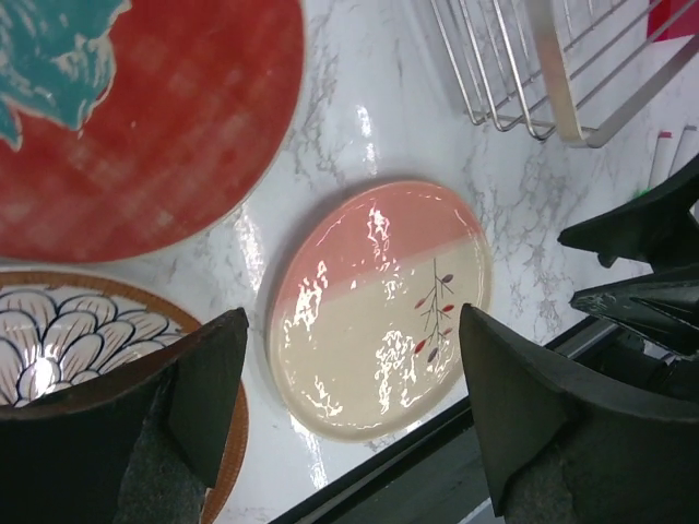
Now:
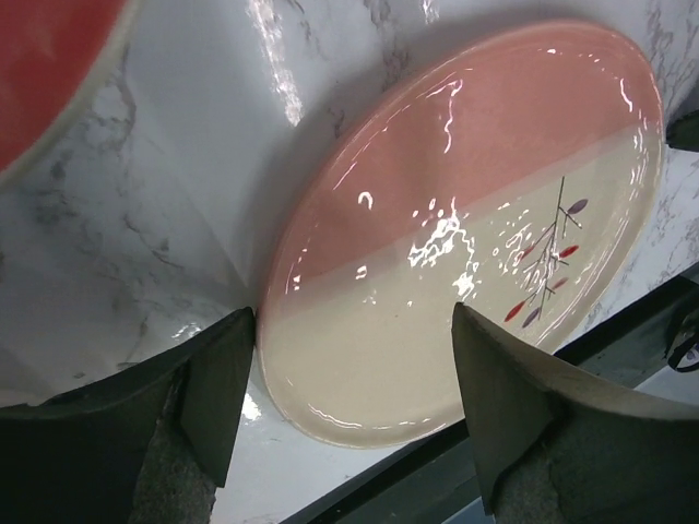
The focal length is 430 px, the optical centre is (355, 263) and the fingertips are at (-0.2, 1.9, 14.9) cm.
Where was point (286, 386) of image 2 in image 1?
[284, 378]
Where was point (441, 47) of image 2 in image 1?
[366, 189]
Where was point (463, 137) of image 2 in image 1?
[376, 230]
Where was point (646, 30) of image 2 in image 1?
[467, 190]
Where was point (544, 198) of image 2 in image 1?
[425, 269]
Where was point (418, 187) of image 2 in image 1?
[355, 253]
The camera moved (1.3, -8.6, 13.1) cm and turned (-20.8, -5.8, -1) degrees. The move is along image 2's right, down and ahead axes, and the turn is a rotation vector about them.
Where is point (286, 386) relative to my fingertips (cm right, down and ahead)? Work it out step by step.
Match in image 1: (284, 378)
Lens distortion: small
Without the rotation = (284, 378) rotated by (20.8, 5.8, 1) degrees = (329, 218)
Parallax in y = 218 - 386 = -168 px
Pixels from centre = 218 - 263 = -45 px
Depth = (focal length × move down - pixels from centre × move ahead) / parallax = (430 × (-8.6) - (-45) × 13.1) / (-168) = (-3698 - (-589.5)) / (-168) = -3108.5 / (-168) = 18.5 cm
Right of the camera = (x - centre x) × depth / focal length = (286 - 355) × 18.5 / 430 = -3.0 cm
Down from the camera = (y - centre y) × depth / focal length = (386 - 263) × 18.5 / 430 = 5.3 cm
Offset = (right, down, depth) - fingertips = (-3.0, 5.3, 18.5) - (-0.2, 1.9, 14.9) = (-2.8, 3.4, 3.6) cm
Would the fingertips close on that exact spot? no
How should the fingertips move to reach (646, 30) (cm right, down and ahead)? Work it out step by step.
Match in image 1: (467, 190)
Lens distortion: small
Without the rotation = (467, 190) rotated by (20.8, 5.8, 1) degrees = (539, 7)
Parallax in x = 539 - 646 = -107 px
Pixels from centre = 539 - 355 = 184 px
Depth = (focal length × move right - pixels from centre × move ahead) / parallax = (430 × 1.3 - 184 × 13.1) / (-107) = (559 - 2410.4) / (-107) = -1851.4 / (-107) = 17.3 cm
Right of the camera ≈ 11.9 cm
Down from the camera ≈ -9.5 cm
Offset = (right, down, depth) - fingertips = (11.9, -9.5, 17.3) - (-0.2, 1.9, 14.9) = (12.1, -11.4, 2.4) cm
Would the fingertips close on that exact spot? no
